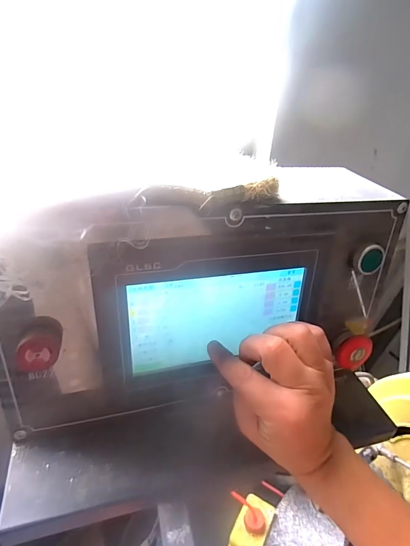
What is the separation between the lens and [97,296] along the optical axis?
0.25 m

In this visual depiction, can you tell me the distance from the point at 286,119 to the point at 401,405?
688 mm

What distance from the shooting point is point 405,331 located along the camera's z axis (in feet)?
3.06

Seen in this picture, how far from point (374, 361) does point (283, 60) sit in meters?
0.94

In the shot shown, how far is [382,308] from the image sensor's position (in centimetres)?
99.6

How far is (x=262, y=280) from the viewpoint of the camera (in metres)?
0.29

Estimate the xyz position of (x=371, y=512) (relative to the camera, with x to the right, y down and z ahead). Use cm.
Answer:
(12.7, 18.3, 25.3)

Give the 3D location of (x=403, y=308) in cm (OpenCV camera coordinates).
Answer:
(55.9, 9.9, 93.3)

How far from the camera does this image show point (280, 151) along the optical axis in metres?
0.86

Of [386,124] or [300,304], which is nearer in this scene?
[300,304]

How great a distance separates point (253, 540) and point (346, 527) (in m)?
0.49

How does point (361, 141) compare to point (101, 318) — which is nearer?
point (101, 318)

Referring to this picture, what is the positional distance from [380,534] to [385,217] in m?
0.26

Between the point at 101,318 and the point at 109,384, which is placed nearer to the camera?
the point at 101,318

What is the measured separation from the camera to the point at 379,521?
251 mm

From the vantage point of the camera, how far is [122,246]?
9.13 inches

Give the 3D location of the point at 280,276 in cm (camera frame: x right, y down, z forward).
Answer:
(6.6, 0.3, 29.1)

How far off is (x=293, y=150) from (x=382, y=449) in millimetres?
681

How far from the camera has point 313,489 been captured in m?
0.27

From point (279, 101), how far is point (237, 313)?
0.75 meters

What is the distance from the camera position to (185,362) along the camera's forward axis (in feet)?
0.98

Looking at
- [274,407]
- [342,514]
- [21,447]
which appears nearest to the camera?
[274,407]

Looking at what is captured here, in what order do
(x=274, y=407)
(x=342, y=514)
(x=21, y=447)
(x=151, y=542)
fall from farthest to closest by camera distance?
(x=151, y=542)
(x=21, y=447)
(x=342, y=514)
(x=274, y=407)
